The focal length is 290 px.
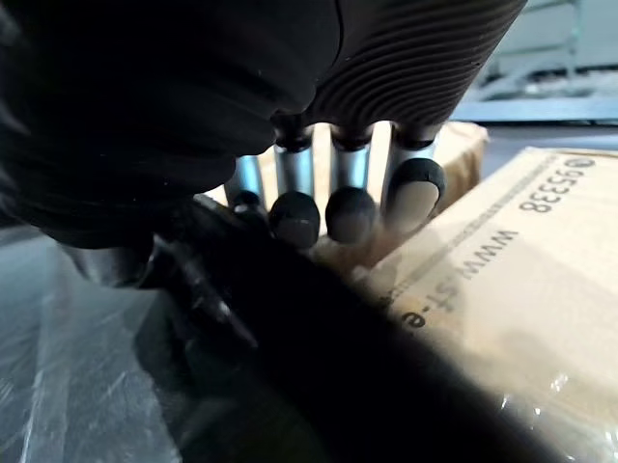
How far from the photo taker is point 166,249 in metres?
0.077

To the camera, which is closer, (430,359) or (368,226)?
(430,359)

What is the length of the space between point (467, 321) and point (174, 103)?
0.244 feet

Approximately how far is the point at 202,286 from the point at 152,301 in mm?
27

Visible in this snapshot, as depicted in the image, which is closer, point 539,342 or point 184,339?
point 539,342

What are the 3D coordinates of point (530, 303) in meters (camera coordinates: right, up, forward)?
(0.053, -0.014, 0.069)

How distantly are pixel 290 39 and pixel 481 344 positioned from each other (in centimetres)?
6.9

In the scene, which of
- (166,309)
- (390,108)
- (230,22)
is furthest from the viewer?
(166,309)

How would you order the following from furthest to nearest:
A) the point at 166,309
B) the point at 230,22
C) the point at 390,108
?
the point at 166,309
the point at 390,108
the point at 230,22

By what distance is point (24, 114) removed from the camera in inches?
1.62

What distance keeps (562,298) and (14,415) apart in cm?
17.4

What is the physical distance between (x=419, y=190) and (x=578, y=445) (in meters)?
0.068

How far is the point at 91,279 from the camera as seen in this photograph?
7.1 cm

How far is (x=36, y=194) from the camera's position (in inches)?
1.95

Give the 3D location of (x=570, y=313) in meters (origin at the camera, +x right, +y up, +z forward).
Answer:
(0.059, -0.016, 0.065)

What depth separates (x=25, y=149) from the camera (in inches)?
1.76

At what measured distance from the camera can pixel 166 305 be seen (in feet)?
0.307

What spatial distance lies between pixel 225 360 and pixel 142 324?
33 mm

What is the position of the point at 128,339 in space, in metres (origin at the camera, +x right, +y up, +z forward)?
(-0.053, -0.029, 0.089)

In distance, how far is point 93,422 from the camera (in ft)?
0.228

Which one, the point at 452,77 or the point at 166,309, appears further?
the point at 166,309

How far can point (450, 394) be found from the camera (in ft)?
0.192

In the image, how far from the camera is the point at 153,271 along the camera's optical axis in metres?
0.081
